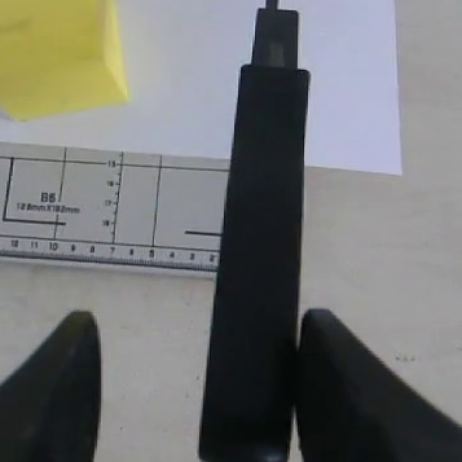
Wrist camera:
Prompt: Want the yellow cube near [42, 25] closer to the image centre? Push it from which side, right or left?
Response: left

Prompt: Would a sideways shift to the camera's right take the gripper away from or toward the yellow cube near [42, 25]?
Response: away from

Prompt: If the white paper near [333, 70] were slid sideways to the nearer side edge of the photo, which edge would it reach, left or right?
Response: right

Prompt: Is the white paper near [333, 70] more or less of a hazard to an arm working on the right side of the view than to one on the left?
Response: more

